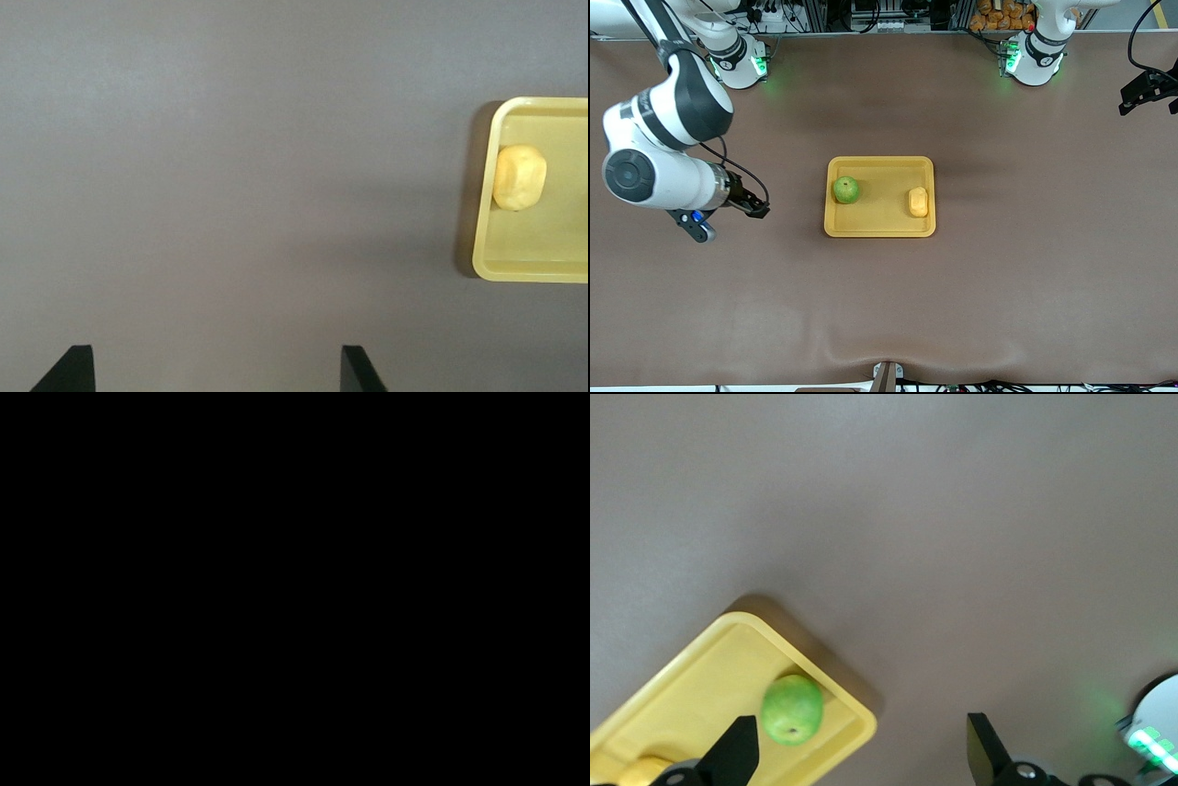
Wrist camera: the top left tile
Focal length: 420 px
The potato at 520,178 — how long is it?
1) 5.6 centimetres 2) 13.5 centimetres 3) 8.7 centimetres
=> 3
